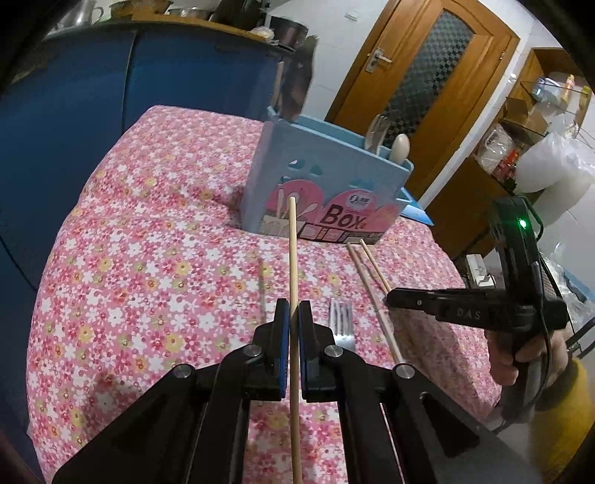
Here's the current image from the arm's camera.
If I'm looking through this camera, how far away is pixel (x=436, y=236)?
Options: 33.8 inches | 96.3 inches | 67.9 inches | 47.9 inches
47.9 inches
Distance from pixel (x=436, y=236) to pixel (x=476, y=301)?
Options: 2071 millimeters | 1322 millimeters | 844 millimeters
1322 millimeters
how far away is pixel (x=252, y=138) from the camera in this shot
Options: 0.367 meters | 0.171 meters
0.367 meters
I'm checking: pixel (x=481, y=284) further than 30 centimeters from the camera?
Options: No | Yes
Yes
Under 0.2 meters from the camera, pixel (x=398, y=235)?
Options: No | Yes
No
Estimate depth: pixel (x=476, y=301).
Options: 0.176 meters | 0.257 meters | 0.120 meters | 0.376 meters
0.120 meters
